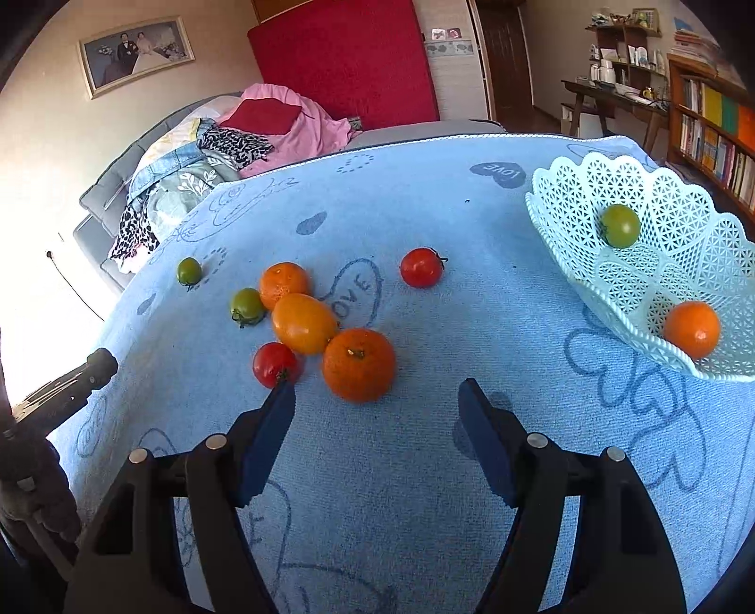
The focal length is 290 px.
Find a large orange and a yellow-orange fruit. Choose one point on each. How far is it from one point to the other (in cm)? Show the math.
Large orange: pixel (359, 365), depth ≈ 13.6 cm
Yellow-orange fruit: pixel (305, 322), depth ≈ 16.5 cm
Gap in the image plane ≈ 3.8 cm
Depth gap = 16.5 - 13.6 = 2.9 cm
Straight-line distance = sqrt(gap in the image plane^2 + depth gap^2) = sqrt(3.8^2 + 2.9^2) = 4.8 cm
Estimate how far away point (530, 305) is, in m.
0.16
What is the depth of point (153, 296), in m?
0.29
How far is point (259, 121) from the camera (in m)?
1.34
